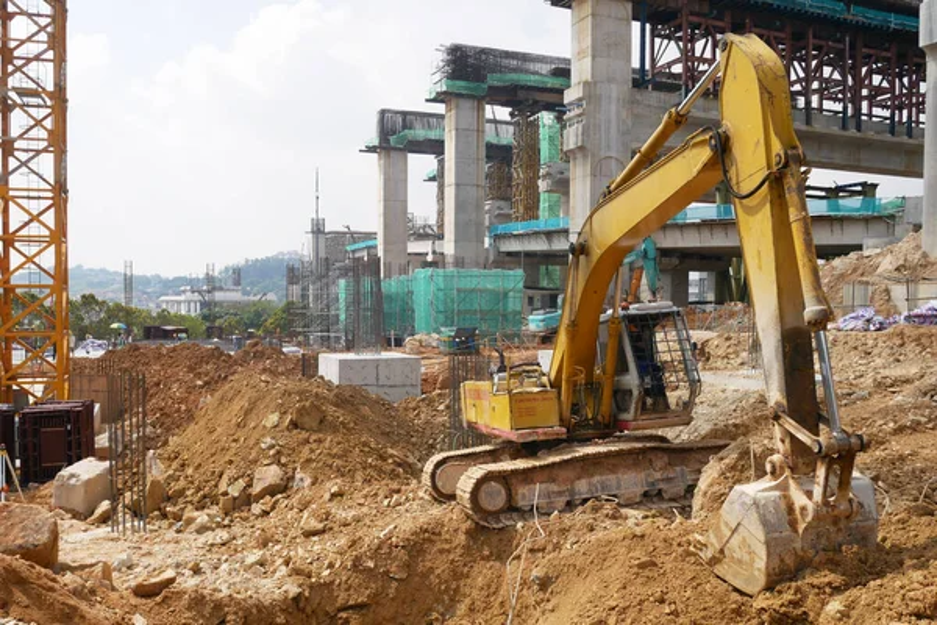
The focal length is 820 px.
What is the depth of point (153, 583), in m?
7.05
